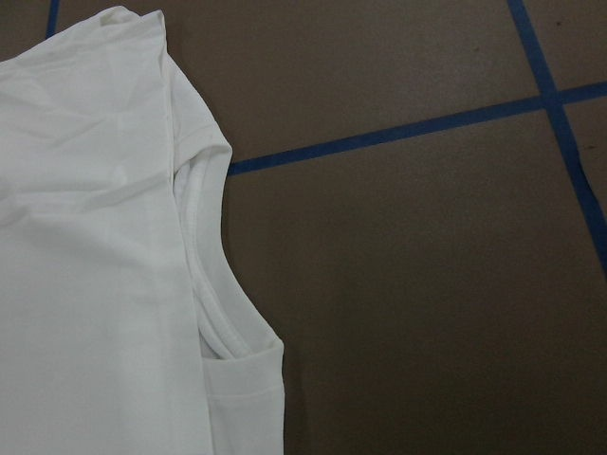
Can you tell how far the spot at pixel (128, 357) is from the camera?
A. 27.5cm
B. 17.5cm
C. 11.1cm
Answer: A. 27.5cm
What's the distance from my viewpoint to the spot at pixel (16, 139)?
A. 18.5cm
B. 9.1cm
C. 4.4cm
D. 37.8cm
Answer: D. 37.8cm
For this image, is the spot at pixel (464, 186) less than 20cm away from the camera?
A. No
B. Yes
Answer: A. No
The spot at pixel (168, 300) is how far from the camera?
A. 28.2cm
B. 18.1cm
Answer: A. 28.2cm
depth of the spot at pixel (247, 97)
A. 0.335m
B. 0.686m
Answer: A. 0.335m
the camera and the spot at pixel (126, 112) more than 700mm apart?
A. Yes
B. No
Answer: B. No
